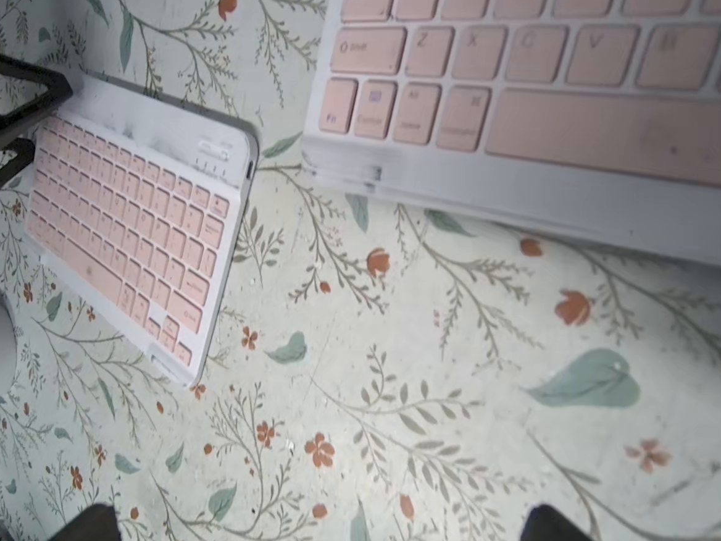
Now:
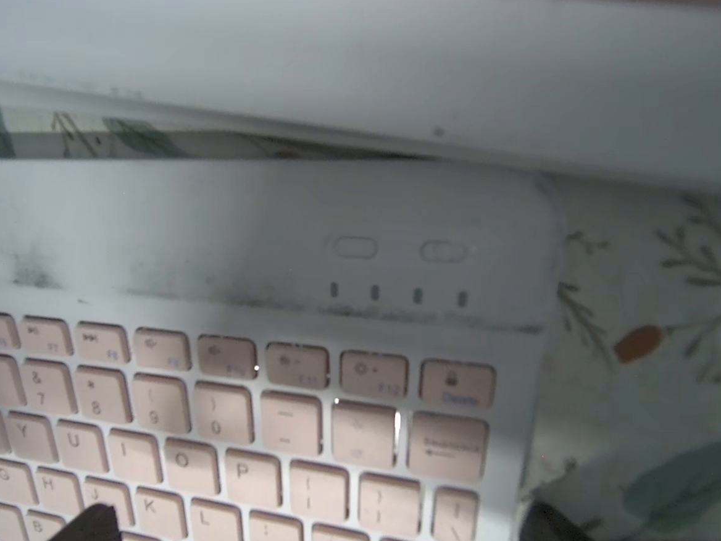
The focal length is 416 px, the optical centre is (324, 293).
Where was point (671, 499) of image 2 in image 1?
out of view
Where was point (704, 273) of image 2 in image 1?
out of view
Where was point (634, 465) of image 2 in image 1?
out of view
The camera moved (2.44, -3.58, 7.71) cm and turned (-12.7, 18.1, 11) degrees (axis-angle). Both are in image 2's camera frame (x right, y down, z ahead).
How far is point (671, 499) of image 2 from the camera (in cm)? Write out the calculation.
In image 1: out of view, so can't triangulate
Depth by eye ≈ 8.4 cm
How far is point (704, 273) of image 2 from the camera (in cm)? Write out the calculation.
In image 1: out of view, so can't triangulate
Depth by eye ≈ 7.1 cm
